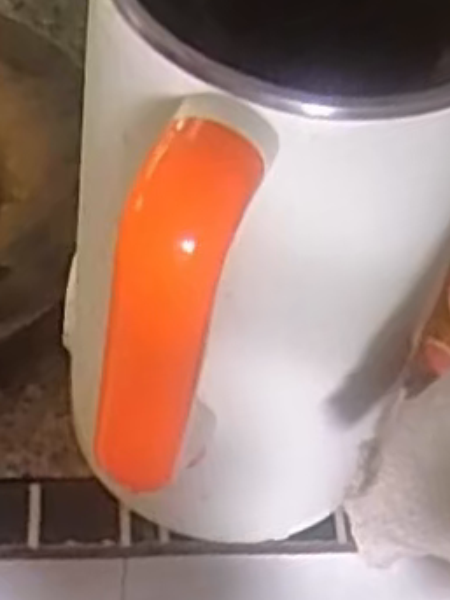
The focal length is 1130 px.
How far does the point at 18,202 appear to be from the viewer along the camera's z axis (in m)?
0.56

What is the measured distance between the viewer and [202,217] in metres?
0.30

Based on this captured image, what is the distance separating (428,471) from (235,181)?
0.390ft

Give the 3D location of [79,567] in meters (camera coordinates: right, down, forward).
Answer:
(-0.066, 0.123, 0.516)

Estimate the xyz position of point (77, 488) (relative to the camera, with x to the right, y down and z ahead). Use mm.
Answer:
(-68, 87, 519)

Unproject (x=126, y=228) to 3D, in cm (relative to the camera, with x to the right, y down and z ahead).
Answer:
(-2.7, -1.9, 30.7)

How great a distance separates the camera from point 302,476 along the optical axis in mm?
471

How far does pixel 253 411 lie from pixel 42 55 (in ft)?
0.95

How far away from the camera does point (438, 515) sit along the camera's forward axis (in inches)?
14.25

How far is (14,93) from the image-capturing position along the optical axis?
1.971 feet

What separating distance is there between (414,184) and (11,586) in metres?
0.30

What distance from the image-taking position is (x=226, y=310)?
357mm

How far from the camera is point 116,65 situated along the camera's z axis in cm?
33.4

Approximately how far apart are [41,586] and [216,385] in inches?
7.33

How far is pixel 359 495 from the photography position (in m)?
0.38

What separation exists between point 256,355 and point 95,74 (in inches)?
4.25

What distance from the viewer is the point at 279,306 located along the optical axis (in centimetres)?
36.0
